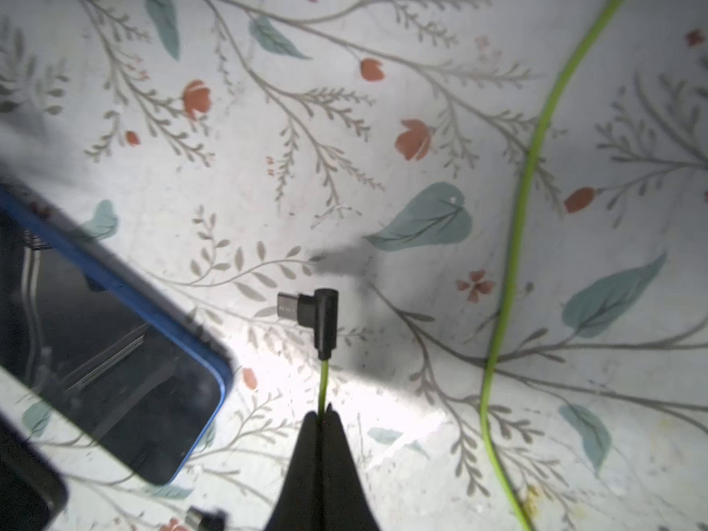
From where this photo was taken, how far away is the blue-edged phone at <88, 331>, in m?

0.113

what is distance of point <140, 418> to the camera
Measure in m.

0.119

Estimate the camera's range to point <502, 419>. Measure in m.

0.112

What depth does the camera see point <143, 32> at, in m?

0.097

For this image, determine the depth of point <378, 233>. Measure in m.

0.103

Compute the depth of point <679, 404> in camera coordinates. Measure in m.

0.105

